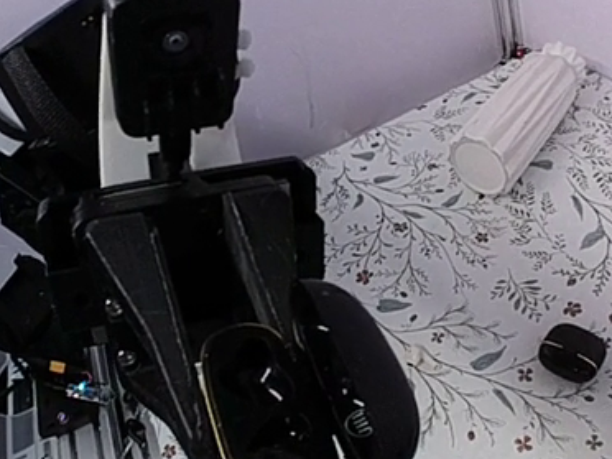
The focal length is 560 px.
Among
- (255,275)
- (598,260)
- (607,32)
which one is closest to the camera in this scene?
(255,275)

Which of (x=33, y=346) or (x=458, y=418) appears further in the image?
(x=33, y=346)

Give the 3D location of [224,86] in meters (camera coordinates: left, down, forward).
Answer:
(0.023, -0.041, 0.155)

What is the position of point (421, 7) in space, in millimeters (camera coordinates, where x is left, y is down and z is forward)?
(-173, -324, 769)

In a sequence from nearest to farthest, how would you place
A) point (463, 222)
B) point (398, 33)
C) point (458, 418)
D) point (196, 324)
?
point (196, 324), point (458, 418), point (463, 222), point (398, 33)

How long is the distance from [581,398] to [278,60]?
1.809ft

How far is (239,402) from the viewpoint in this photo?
0.390 feet

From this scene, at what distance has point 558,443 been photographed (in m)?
0.37

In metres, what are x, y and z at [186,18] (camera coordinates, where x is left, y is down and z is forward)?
(0.030, -0.054, 0.136)

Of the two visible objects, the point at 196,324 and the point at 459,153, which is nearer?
the point at 196,324

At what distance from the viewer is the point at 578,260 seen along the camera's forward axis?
490 mm

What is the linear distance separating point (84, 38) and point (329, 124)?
611mm

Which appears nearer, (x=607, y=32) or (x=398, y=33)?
(x=607, y=32)

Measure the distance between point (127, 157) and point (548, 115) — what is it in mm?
536

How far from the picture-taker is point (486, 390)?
1.403ft

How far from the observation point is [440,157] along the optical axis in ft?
2.20

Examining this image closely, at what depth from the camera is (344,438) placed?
11.1 centimetres

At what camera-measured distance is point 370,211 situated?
629mm

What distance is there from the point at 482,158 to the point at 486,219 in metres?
0.06

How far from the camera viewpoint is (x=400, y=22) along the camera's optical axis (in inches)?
30.29

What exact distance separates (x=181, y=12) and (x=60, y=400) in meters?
0.52

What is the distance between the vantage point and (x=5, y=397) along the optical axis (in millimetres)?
562

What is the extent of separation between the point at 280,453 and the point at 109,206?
0.11 meters
